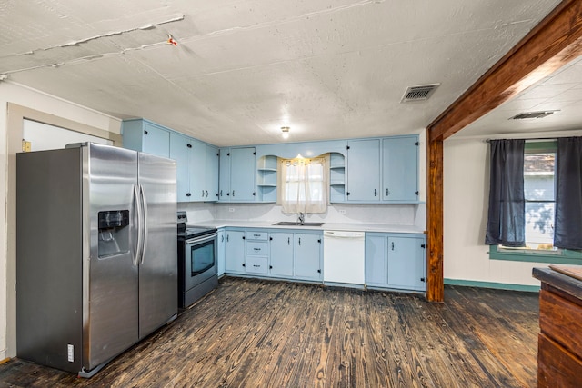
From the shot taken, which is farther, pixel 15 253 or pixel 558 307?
pixel 15 253

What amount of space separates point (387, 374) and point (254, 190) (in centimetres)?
324

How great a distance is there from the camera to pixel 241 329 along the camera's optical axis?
2502mm

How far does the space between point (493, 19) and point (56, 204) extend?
3.20m

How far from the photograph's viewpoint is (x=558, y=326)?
114cm

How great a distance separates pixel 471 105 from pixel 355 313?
8.26 ft

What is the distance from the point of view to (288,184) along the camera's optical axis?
447 centimetres

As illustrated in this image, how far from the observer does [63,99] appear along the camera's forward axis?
2314mm

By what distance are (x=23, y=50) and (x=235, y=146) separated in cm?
297

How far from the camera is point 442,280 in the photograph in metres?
3.15

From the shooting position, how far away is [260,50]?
1497mm

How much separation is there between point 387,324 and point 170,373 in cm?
216

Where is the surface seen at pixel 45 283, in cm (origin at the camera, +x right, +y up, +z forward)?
(-202, -74, 192)

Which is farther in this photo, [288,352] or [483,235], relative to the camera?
[483,235]

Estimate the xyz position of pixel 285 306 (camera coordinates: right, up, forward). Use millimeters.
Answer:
(-65, -1456, 3029)

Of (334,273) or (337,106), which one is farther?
(334,273)

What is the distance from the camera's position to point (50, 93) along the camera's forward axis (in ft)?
7.17

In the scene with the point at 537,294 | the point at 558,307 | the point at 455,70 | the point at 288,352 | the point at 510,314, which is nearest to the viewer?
the point at 558,307

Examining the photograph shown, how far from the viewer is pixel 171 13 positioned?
1187 mm

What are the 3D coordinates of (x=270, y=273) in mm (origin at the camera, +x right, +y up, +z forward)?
(-343, -1325, 3930)

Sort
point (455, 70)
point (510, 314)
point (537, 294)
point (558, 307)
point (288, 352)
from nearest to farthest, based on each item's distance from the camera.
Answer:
1. point (558, 307)
2. point (455, 70)
3. point (288, 352)
4. point (510, 314)
5. point (537, 294)

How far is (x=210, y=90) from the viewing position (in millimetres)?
2074

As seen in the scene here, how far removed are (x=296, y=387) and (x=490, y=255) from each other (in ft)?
11.7
